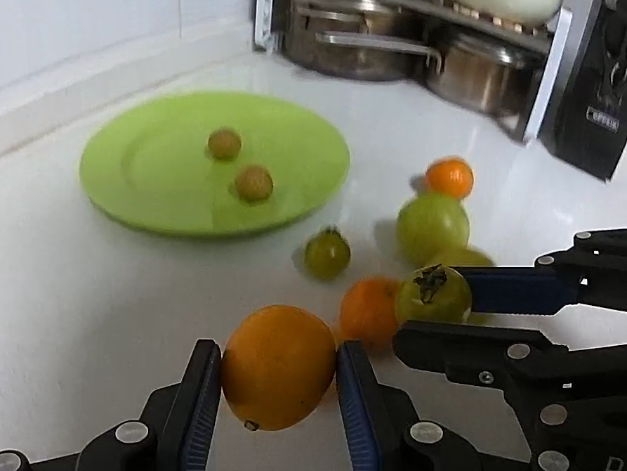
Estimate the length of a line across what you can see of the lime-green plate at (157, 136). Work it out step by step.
Physical size ≈ 21.9 cm
Edge pixels: (78, 164), (350, 164)
Apparent size = 350 - 78 = 272 px
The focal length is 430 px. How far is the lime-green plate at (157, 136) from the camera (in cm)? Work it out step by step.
Depth = focal length · physical size / apparent size = 430 · 21.9 / 272 = 34.6 cm
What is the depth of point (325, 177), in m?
0.330
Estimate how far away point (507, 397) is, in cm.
10.4
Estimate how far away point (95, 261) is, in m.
0.268
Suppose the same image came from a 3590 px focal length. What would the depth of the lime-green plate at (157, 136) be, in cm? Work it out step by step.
Depth = focal length · physical size / apparent size = 3590 · 21.9 / 272 = 289.0 cm
